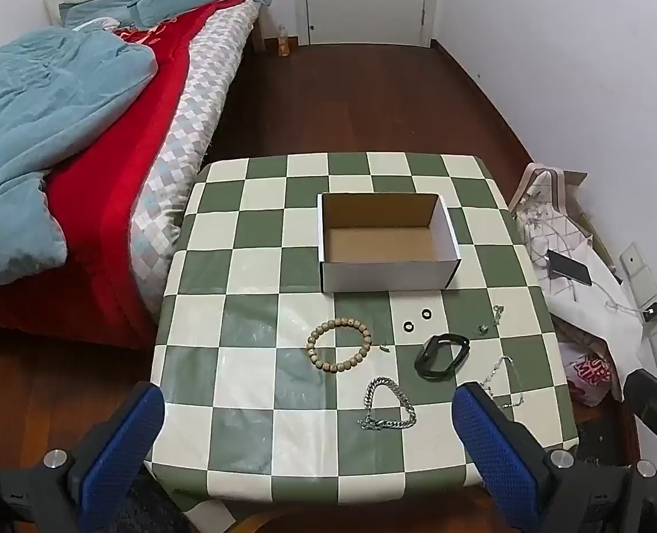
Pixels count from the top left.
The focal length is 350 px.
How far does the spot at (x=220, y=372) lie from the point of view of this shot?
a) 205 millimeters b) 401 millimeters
b
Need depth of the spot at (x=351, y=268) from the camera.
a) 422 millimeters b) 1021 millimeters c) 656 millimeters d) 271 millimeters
a
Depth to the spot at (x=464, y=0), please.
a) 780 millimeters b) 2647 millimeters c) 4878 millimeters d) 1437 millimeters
d
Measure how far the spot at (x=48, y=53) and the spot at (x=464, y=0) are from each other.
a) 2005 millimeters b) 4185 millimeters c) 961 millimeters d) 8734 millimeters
a
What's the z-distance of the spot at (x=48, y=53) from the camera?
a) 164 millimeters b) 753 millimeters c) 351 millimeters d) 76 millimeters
b
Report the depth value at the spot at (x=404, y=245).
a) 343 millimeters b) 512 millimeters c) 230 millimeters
b
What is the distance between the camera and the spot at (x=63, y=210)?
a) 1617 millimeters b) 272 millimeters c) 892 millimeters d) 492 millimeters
d
